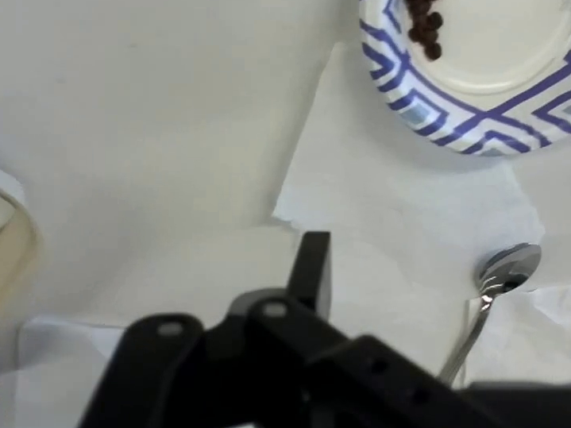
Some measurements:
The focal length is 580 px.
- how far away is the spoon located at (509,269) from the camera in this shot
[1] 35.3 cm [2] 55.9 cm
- 1
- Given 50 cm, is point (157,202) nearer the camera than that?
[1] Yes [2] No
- 1
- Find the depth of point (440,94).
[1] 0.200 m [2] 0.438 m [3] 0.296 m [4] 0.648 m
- 3
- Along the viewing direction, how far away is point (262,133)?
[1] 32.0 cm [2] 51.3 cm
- 1
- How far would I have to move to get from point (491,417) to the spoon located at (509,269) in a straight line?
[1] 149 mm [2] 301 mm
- 2
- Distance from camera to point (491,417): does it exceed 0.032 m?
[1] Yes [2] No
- 1
